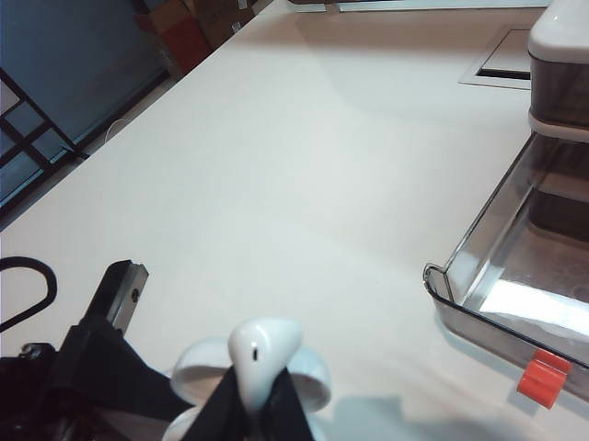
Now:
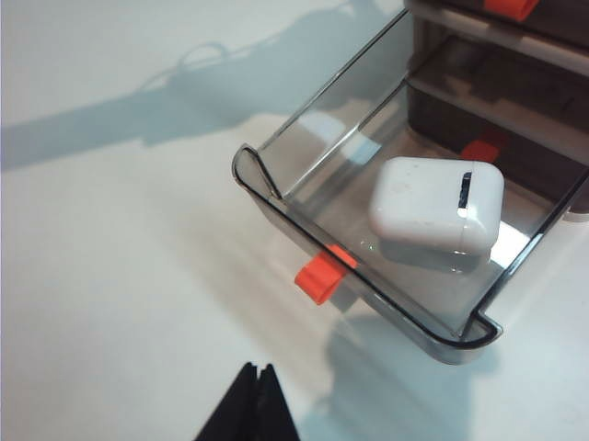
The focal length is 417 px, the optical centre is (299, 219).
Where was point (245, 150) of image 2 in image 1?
[430, 268]
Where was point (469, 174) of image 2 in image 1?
out of view
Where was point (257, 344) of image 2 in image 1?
out of view
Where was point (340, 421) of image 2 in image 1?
out of view
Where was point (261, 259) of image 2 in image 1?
[425, 368]
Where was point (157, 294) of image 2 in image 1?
[327, 415]
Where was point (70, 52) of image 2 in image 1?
[181, 198]
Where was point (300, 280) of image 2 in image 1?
[524, 384]
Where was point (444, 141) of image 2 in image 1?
[576, 232]
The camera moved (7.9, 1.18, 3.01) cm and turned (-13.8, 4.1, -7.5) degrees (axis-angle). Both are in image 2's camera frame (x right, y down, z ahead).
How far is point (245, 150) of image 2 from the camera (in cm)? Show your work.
Same point in image 1: (430, 268)
Lens distortion: small
Corrected for the turn = (430, 268) rotated by (13.8, -4.1, 7.5) degrees = (397, 182)
Shift in x = 397 - 245 = 152 px
Pixels from centre = 397 - 299 = 98 px
Depth = (focal length * move right - pixels from centre * move ahead) / shift = (417 * 7.9 - 98 * 3.01) / 152 = (3294.3 - 294.98) / 152 = 2999.32 / 152 = 19.7 cm
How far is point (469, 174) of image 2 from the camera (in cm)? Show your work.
Same point in image 1: out of view, so can't triangulate
Estimated depth: about 18.1 cm
